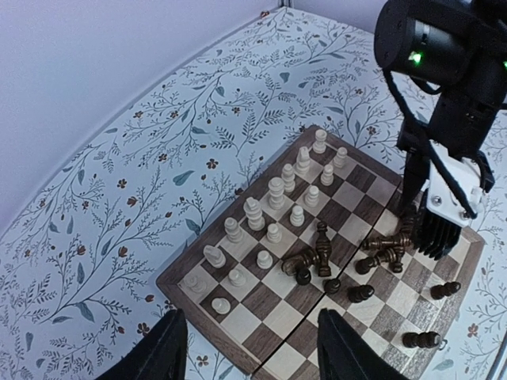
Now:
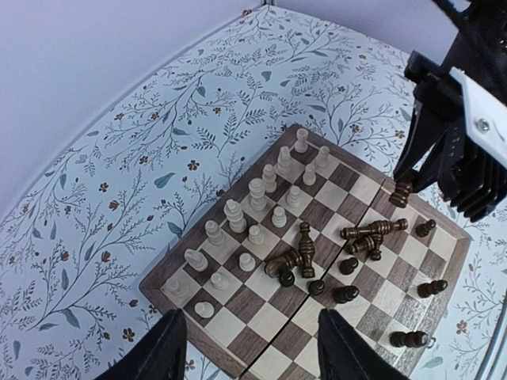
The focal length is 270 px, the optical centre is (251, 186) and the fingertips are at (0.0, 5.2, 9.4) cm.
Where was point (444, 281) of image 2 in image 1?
[457, 283]
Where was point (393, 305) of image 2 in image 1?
[406, 306]
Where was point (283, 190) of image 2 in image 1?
[301, 190]
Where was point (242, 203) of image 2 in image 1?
[260, 202]
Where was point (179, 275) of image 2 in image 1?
[197, 270]
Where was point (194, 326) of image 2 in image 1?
[210, 322]
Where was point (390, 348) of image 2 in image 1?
[402, 349]
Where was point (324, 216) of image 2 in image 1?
[341, 216]
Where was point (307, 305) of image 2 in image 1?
[322, 304]
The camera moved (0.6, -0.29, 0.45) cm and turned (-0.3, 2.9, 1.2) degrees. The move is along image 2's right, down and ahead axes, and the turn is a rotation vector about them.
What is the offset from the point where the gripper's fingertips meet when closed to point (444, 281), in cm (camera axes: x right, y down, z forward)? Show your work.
In image 1: (457, 283)
Lens distortion: too large to triangulate
Estimated depth: about 20.2 cm
Right of the camera: about 18.4 cm
Down from the camera: about 9.1 cm
From the fingertips = (right, down, depth) - fingertips = (18.4, 9.1, 20.2) - (0.0, 5.2, 9.4) = (18.4, 3.9, 10.8) cm
Between the fingers? no
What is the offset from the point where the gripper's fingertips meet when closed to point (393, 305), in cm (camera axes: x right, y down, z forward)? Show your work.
In image 1: (406, 306)
Lens distortion: too large to triangulate
Estimated depth: about 23.3 cm
Right of the camera: about 14.6 cm
Down from the camera: about 12.3 cm
From the fingertips = (right, down, depth) - fingertips = (14.6, 12.3, 23.3) - (0.0, 5.2, 9.4) = (14.6, 7.1, 13.9) cm
Between the fingers? no
